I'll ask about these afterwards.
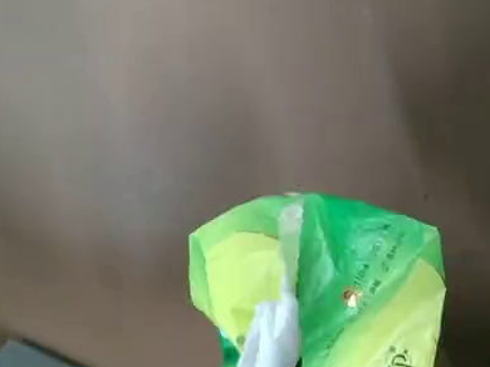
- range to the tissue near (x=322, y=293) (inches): 5.7
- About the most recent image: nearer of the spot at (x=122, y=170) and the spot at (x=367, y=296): spot at (x=367, y=296)
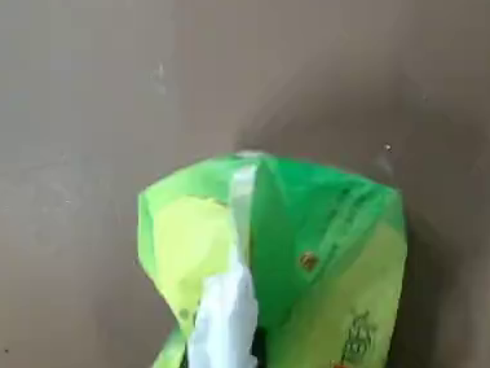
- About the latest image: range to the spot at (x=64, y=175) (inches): 8.4
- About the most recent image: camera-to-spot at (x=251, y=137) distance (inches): 7.8
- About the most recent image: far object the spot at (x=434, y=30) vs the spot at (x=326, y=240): spot at (x=434, y=30)
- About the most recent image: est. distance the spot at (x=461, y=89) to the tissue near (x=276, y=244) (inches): 3.8
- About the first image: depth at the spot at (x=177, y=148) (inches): 13.2
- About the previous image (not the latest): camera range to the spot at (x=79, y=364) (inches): 16.0
